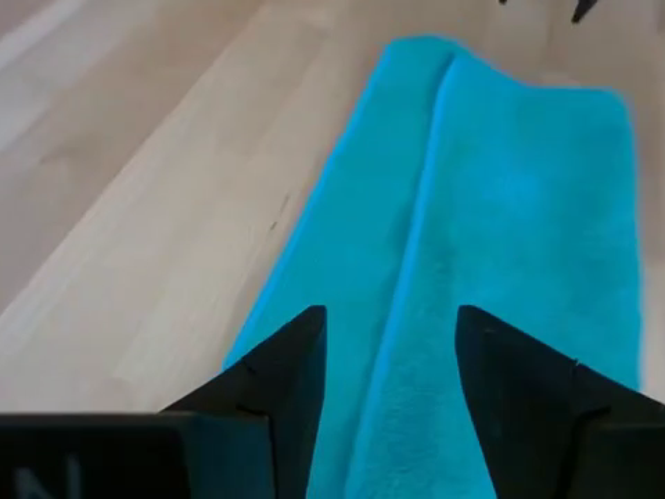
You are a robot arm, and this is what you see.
Q: Tell me the distance from the viewpoint to pixel x=355, y=459.
(1) 16.6 centimetres (2) 10.9 centimetres (3) 25.4 centimetres
A: 1
Q: depth of pixel x=31, y=190
(1) 2.8 centimetres (2) 20.1 centimetres (3) 5.3 centimetres (4) 10.4 centimetres
A: 2
Q: How far into the scene is pixel x=104, y=402, counting from the camera?
(1) 16.6 centimetres (2) 11.5 centimetres (3) 7.9 centimetres
A: 1
Q: Checking: how far is pixel x=137, y=97 from my camera right now?
(1) 15.0 centimetres (2) 23.6 centimetres
A: 2
Q: Pixel x=347, y=47 to pixel x=137, y=97, how far?
(1) 3.3 centimetres (2) 8.3 centimetres (3) 13.1 centimetres (4) 5.2 centimetres
A: 3
Q: camera to pixel x=489, y=32 distance pls
(1) 8.5 centimetres (2) 63.8 centimetres (3) 32.6 centimetres (4) 16.7 centimetres
A: 3
Q: Looking at this photo, what's the depth of pixel x=500, y=133?
(1) 12.8 centimetres (2) 26.6 centimetres
A: 2
